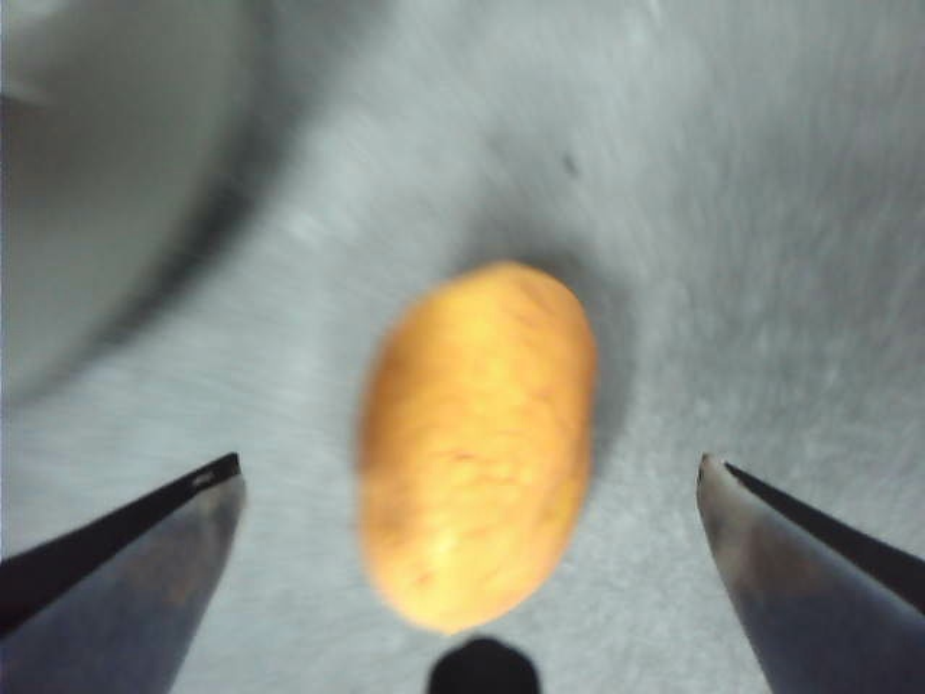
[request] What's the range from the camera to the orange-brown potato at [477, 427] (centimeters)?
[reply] 14.7 cm
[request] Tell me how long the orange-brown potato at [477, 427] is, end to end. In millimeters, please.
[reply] 88 mm
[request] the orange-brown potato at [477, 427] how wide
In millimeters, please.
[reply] 57 mm
